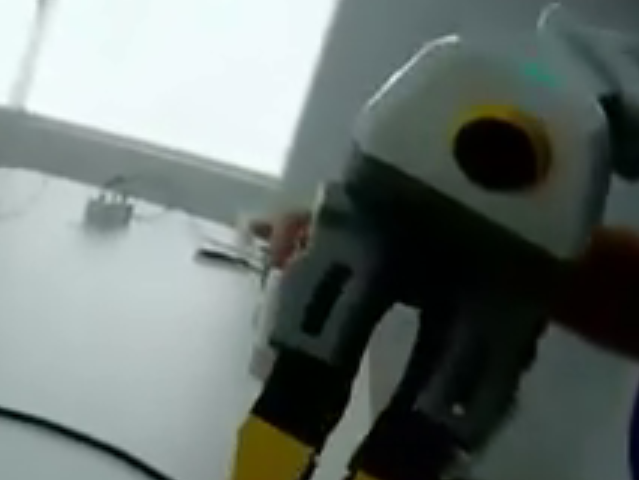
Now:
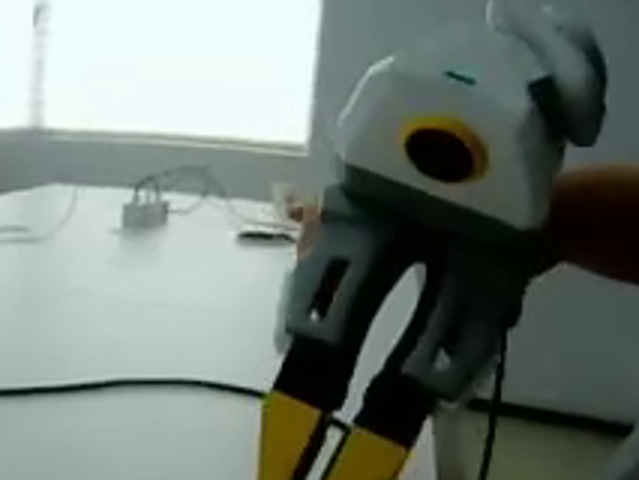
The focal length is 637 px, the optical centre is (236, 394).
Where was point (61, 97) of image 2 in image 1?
[47, 83]
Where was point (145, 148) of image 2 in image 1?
[119, 150]
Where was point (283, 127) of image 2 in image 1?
[260, 155]
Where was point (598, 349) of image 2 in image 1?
[529, 429]
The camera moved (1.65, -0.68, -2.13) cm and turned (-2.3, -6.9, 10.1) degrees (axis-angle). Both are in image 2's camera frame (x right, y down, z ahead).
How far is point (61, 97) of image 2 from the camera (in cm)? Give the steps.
Match in image 1: (47, 83)
Lens distortion: too large to triangulate
Estimated depth ≈ 241.0 cm
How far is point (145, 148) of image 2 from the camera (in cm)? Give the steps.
Match in image 1: (119, 150)
Lens distortion: too large to triangulate
Estimated depth ≈ 240.3 cm
